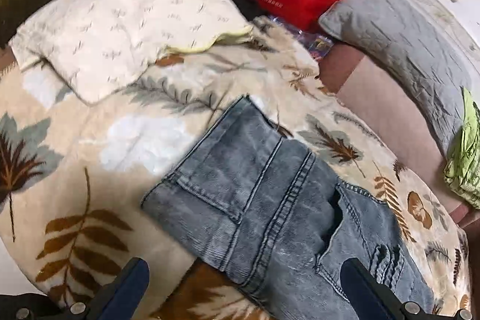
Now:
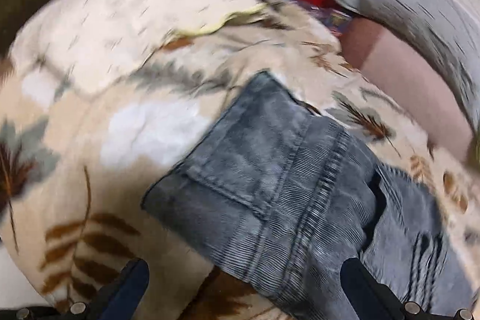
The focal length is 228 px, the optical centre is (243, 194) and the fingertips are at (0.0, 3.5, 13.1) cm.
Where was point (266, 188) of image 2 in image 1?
[240, 199]
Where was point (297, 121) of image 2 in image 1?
[269, 143]
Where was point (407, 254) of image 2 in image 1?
[364, 262]
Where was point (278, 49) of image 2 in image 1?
[259, 74]
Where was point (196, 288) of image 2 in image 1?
[180, 277]
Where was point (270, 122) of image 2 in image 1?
[247, 143]
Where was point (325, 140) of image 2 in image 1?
[292, 160]
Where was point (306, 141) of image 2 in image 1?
[275, 161]
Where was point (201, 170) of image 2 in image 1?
[188, 180]
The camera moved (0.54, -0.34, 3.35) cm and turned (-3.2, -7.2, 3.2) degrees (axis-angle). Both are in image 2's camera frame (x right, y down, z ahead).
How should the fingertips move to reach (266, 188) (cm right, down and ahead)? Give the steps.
Match in image 1: (240, 199)
Lens distortion: small
Without the rotation = (240, 199) rotated by (3.2, 7.2, -3.2) degrees = (269, 186)
Shift in x = 269 − 266 = 3 px, too small to triangulate
Estimated depth ≈ 15.7 cm
Right of the camera = (x − centre x) × depth / focal length = (266 − 243) × 15.7 / 228 = 1.6 cm
Down from the camera = (y − centre y) × depth / focal length = (188 − 194) × 15.7 / 228 = -0.4 cm
Offset = (right, down, depth) − fingertips = (1.6, -0.4, 15.7) − (0.0, 3.5, 13.1) = (1.6, -3.9, 2.6) cm
Would the fingertips close on that exact spot? no
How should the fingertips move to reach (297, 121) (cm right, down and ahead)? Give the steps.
Match in image 1: (269, 143)
Lens distortion: small
Without the rotation = (269, 143) rotated by (3.2, 7.2, -3.2) degrees = (296, 126)
Shift in y = 126 − 121 = 5 px, too small to triangulate
Estimated depth ≈ 19.5 cm
Right of the camera ≈ 4.9 cm
Down from the camera ≈ -6.6 cm
Offset = (right, down, depth) − fingertips = (4.9, -6.6, 19.5) − (0.0, 3.5, 13.1) = (4.9, -10.1, 6.4) cm
Would the fingertips close on that exact spot? no
